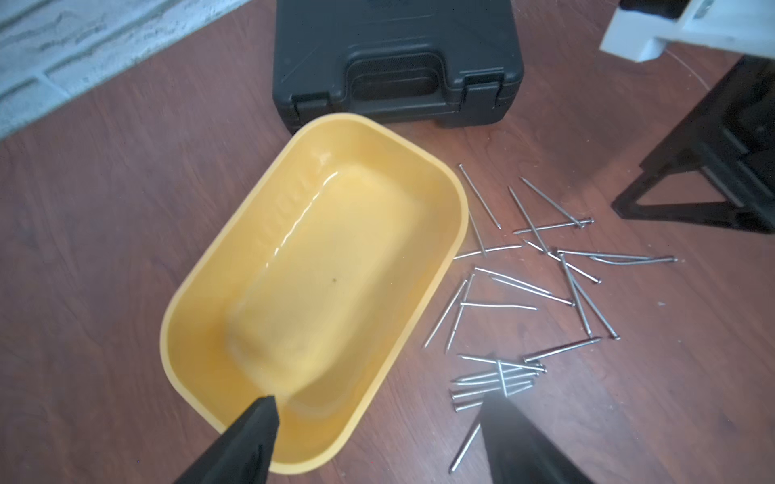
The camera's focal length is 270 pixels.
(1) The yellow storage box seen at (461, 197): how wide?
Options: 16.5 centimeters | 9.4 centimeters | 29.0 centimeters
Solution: 16.5 centimeters
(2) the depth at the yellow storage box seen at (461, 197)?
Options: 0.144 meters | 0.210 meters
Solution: 0.210 meters
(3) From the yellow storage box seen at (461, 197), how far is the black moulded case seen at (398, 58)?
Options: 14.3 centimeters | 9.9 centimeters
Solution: 14.3 centimeters
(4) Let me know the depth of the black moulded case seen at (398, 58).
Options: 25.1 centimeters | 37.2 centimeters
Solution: 25.1 centimeters
